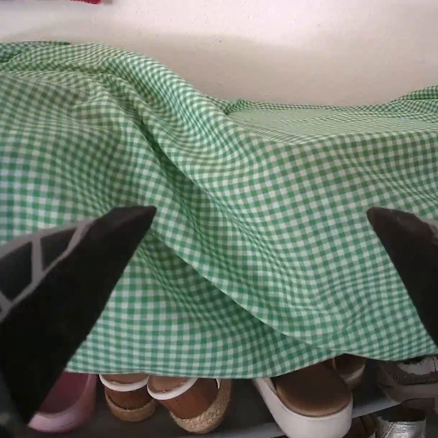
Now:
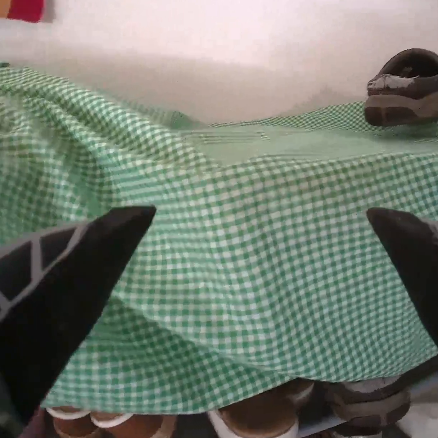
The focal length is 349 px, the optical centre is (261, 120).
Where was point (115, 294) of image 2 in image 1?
[194, 258]
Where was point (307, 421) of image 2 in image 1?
[359, 402]
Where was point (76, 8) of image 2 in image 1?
out of view
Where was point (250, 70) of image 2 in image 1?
[302, 55]
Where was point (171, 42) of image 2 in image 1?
[225, 26]
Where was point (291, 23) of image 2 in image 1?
[343, 8]
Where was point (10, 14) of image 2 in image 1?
out of view
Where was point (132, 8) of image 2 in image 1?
out of view
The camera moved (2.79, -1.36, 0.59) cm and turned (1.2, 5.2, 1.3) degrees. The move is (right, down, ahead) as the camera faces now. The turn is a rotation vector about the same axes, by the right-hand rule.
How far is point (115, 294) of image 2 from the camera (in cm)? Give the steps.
In image 1: (194, 258)
Lens distortion: too large to triangulate
Depth ≈ 19.1 cm
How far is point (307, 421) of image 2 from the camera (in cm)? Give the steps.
In image 1: (359, 402)
Lens distortion: too large to triangulate
Depth ≈ 30.4 cm
